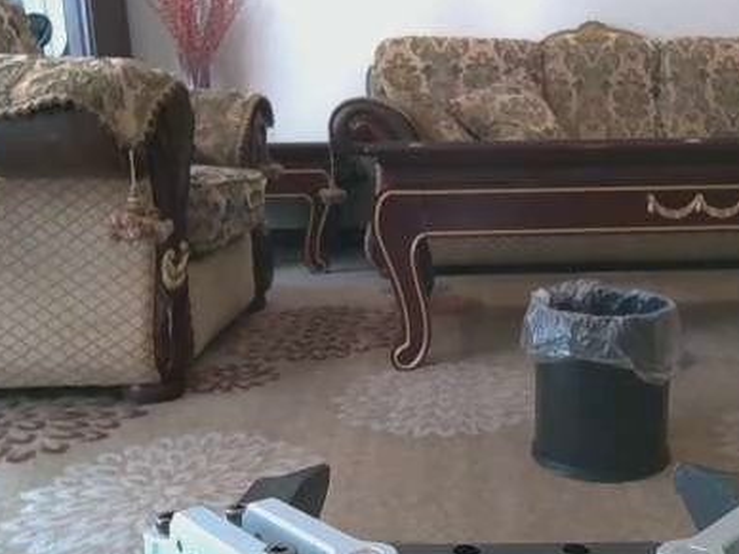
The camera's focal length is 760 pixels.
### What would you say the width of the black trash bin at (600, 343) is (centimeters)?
20.7 cm

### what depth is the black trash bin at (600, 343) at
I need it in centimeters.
110.9 cm

